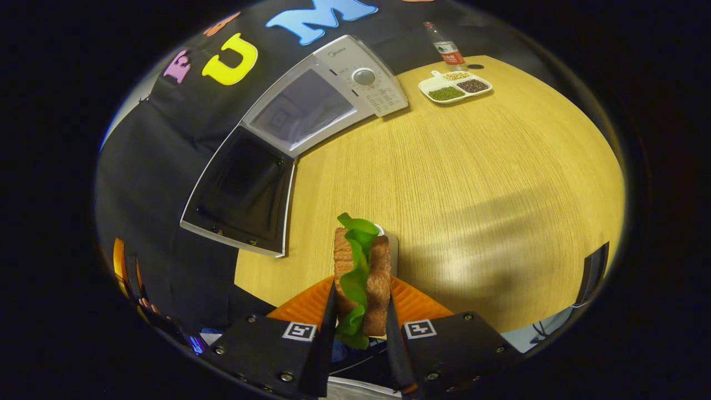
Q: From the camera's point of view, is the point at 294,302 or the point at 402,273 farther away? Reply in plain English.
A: Measured from the camera, the farther of the point at 402,273 and the point at 294,302 is the point at 402,273.
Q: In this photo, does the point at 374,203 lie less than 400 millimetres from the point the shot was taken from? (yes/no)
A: Yes
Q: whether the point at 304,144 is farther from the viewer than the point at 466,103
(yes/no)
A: Yes
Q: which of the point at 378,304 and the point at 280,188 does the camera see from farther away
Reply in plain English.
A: Out of the point at 378,304 and the point at 280,188, the one further from the camera is the point at 280,188.
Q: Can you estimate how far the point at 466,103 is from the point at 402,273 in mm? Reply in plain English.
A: A straight line from the point at 402,273 to the point at 466,103 would be 358 millimetres long.
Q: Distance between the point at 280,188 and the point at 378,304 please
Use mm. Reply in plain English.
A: A straight line from the point at 280,188 to the point at 378,304 would be 388 millimetres long.
